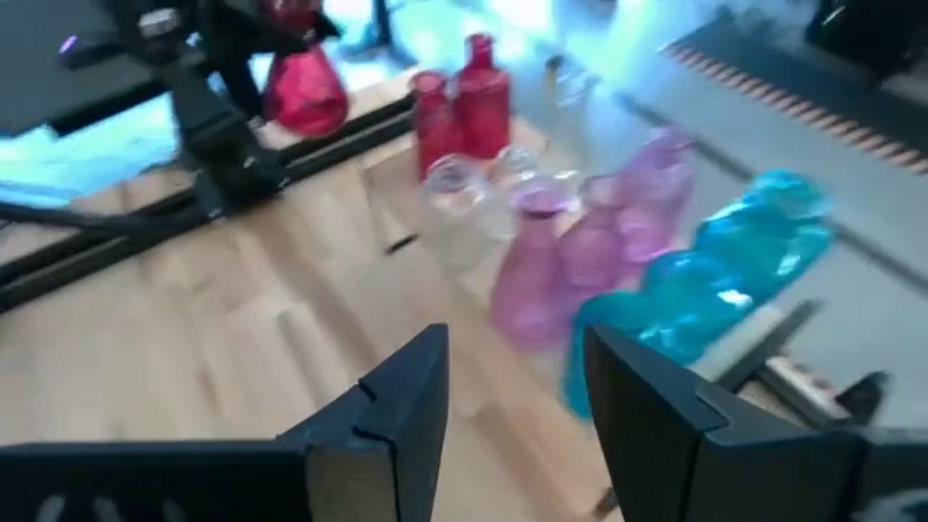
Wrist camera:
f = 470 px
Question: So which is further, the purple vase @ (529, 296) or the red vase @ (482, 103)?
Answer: The red vase

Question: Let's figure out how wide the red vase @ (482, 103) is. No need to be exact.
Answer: 5 centimetres

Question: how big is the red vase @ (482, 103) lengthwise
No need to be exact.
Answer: 13 centimetres

